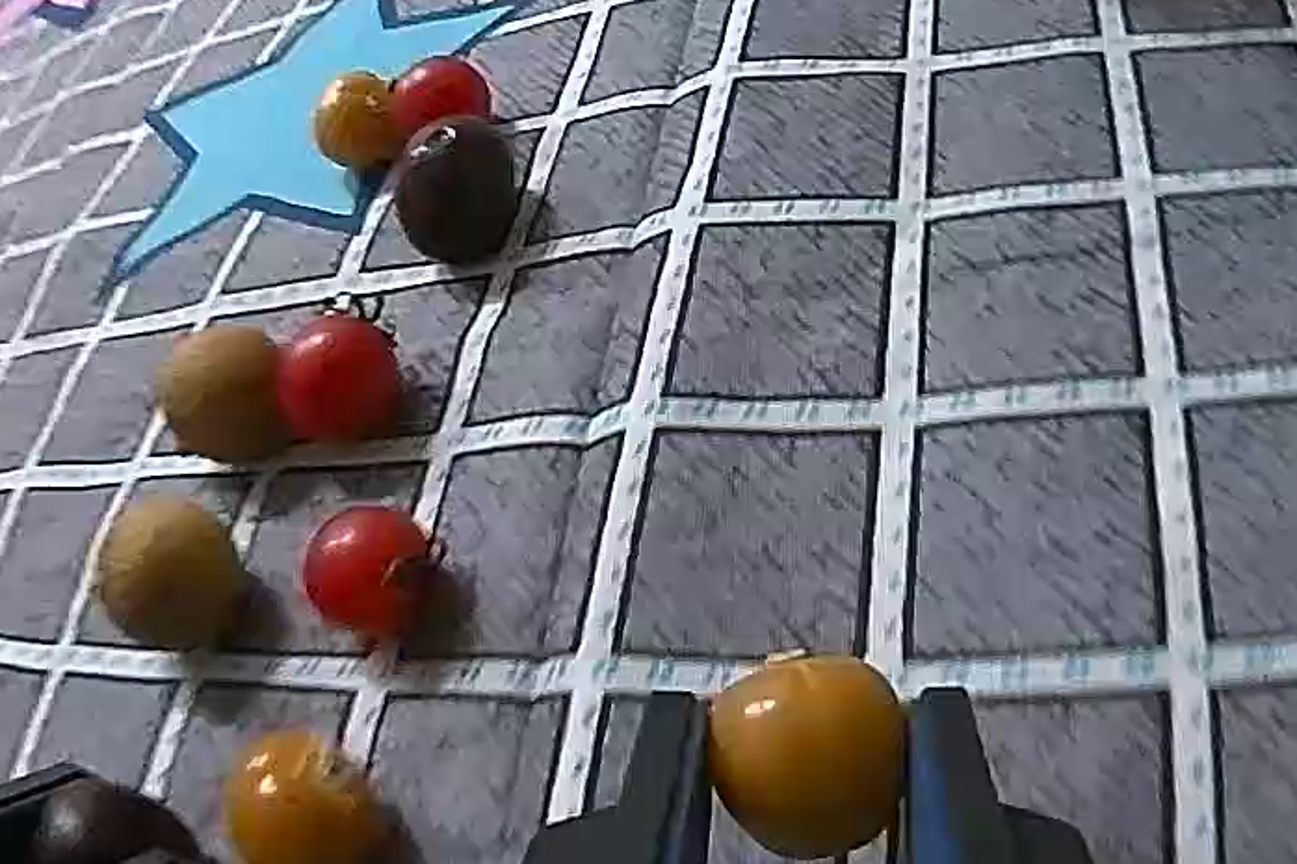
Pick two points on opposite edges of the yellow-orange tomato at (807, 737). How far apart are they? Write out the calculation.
Physical size: about 2.2 cm
Opposite edges: (807, 653), (807, 861)
Size in the image = 861 - 653 = 208 px
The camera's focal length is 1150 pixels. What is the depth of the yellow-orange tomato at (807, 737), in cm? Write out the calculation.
Distance = focal length * physical size / size in the image = 1150 * 2.2 / 208 = 12.2 cm
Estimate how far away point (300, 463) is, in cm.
19.4
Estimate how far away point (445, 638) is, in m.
0.164
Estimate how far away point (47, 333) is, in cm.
24.7
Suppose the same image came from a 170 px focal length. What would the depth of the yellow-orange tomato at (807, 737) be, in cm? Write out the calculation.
Distance = focal length * physical size / size in the image = 170 * 2.2 / 208 = 1.8 cm
